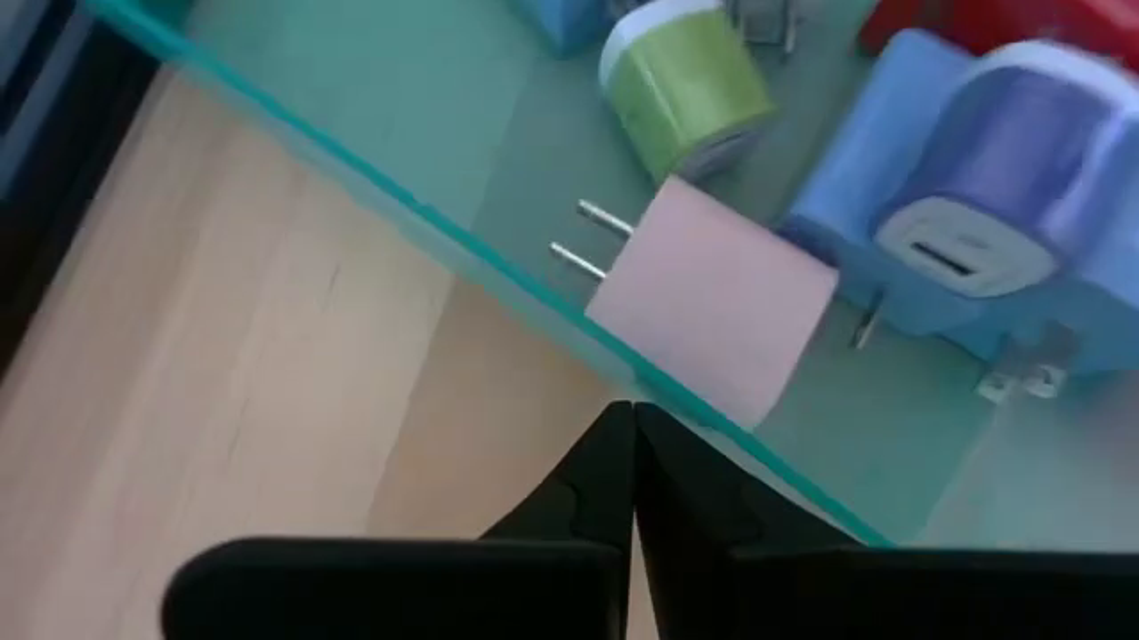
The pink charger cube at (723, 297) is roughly 4.1 cm across.
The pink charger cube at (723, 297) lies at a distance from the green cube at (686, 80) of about 5.2 cm.
